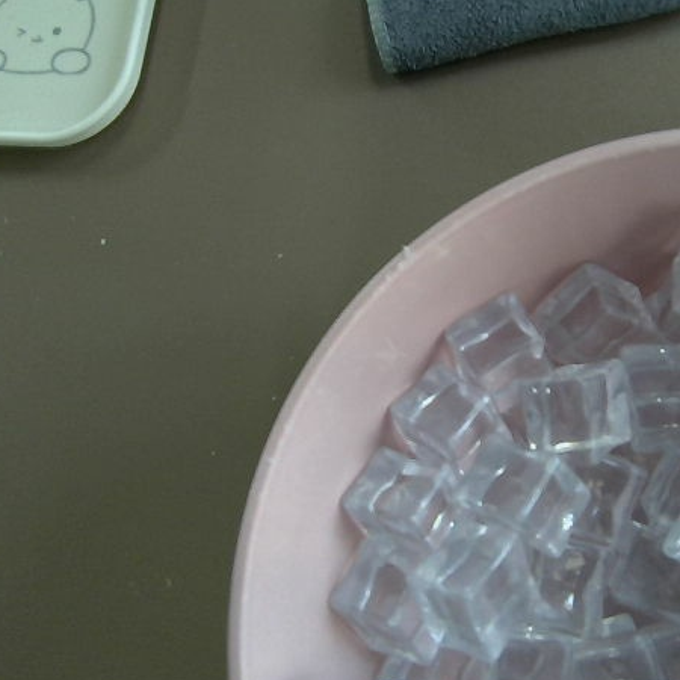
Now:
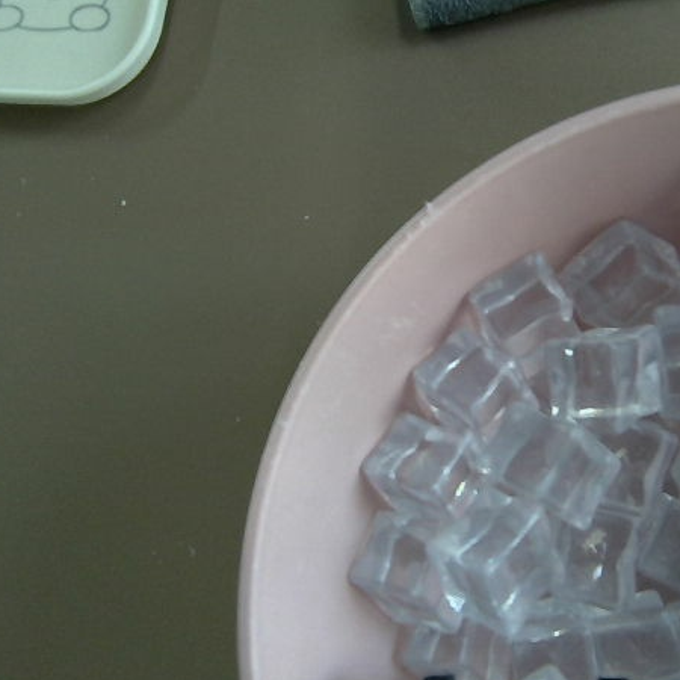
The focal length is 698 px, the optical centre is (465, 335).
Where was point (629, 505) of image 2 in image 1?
[598, 535]
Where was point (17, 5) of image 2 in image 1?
[0, 49]
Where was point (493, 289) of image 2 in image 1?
[468, 327]
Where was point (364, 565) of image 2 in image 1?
[345, 592]
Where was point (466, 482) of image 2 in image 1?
[443, 514]
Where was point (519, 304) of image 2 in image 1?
[493, 342]
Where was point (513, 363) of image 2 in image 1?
[487, 398]
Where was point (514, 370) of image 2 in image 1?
[488, 405]
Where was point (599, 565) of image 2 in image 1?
[570, 594]
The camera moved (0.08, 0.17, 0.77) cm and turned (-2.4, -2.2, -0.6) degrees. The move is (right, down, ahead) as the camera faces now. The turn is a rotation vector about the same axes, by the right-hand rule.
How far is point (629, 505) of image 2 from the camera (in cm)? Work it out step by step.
Match in image 1: (598, 535)
Lens distortion: small
With the camera's turn undone = (598, 535) rotated by (2.4, 2.2, 0.6) degrees = (622, 507)
Disparity in x = 622 − 629 = -7 px, too small to triangulate
Depth ≈ 16.8 cm
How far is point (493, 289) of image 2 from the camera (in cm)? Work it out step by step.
Match in image 1: (468, 327)
Lens distortion: small
With the camera's turn undone = (468, 327) rotated by (2.4, 2.2, 0.6) degrees = (495, 298)
Disparity in y = 298 − 289 = 9 px, too small to triangulate
Depth ≈ 17.5 cm
